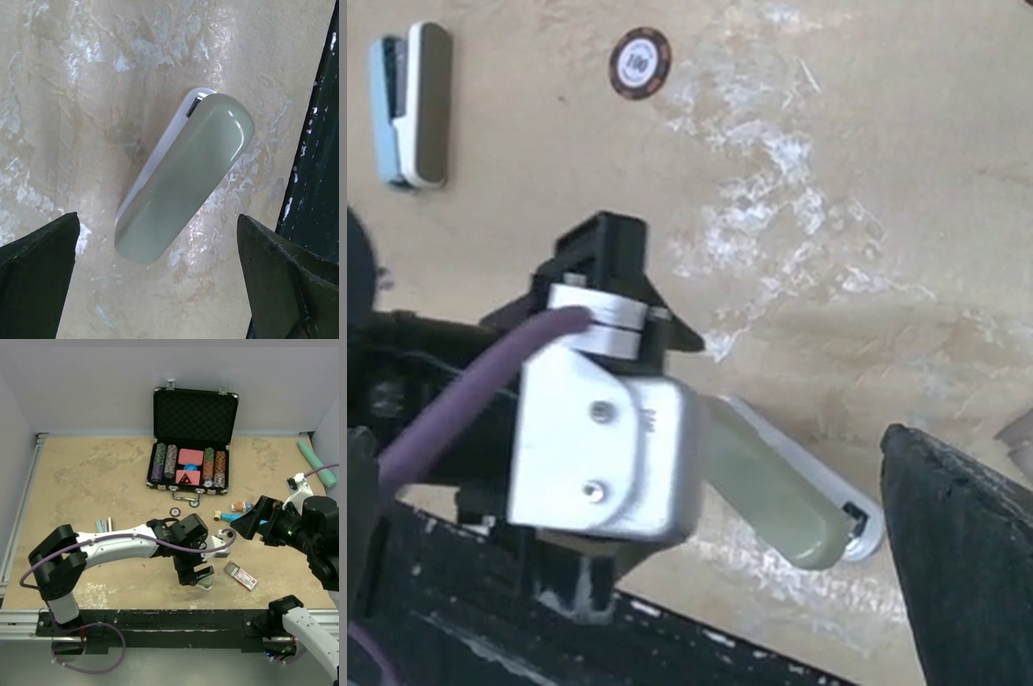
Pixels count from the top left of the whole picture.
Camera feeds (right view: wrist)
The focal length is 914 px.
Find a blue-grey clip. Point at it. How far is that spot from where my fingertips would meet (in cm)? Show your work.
Where the fingertips would meet: at (618, 499), depth ≈ 14.8 cm
Blue-grey clip: at (415, 106), depth ≈ 56.7 cm
Ahead = object depth − fingertip depth = 56.7 − 14.8 = 41.9 cm
Right of the fingertips ≈ -13.2 cm
Down from the fingertips ≈ -17.0 cm
Straight-line distance = √(ahead² + right² + down²) = √(41.9² + (-13.2)² + (-17.0)²) = 47.1 cm
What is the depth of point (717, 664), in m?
0.455
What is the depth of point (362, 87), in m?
0.643
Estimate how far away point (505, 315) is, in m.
0.330
